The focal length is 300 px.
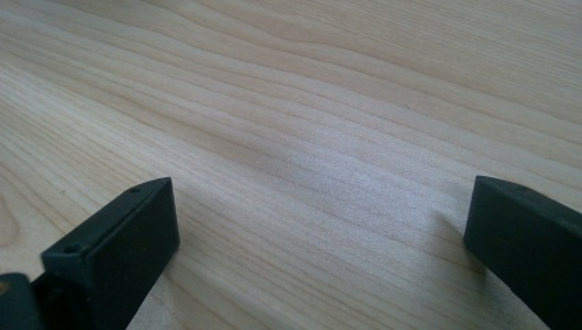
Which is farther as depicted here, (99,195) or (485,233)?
(99,195)

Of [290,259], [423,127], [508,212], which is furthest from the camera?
[423,127]

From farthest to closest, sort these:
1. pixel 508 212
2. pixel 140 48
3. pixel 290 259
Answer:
1. pixel 140 48
2. pixel 290 259
3. pixel 508 212

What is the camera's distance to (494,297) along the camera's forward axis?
0.290 feet

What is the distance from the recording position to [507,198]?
69 millimetres

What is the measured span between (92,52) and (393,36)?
0.14m

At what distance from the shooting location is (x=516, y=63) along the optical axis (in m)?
0.13

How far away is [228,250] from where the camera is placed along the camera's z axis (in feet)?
0.31

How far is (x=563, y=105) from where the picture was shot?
121 millimetres

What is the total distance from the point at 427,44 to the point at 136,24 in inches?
5.51

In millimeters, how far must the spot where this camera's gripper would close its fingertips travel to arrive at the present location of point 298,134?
20

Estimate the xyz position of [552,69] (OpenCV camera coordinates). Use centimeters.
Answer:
(11.4, -4.2, 12.9)

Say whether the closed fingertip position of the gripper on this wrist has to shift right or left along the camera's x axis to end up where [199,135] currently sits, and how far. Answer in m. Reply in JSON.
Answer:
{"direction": "left", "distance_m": 0.044}

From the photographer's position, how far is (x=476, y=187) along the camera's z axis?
79 millimetres

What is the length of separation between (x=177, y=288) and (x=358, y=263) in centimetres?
5.6

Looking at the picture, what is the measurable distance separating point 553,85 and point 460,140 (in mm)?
54

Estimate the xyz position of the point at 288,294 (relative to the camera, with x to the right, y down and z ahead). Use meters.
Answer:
(0.000, 0.039, 0.090)

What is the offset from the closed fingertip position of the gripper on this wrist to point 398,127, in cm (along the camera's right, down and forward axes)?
(3.4, -2.1, 0.4)

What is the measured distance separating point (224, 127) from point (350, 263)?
0.224ft

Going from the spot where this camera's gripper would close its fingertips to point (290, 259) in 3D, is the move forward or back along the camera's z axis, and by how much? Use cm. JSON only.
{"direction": "back", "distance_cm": 1.8}

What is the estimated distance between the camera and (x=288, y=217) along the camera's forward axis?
10.0cm

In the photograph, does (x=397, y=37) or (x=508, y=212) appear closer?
(x=508, y=212)

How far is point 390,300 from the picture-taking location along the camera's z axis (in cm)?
8.8

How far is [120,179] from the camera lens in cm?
10.7

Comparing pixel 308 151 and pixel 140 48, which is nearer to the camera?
pixel 308 151

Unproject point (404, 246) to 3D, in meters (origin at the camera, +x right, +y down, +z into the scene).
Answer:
(0.037, 0.026, 0.096)
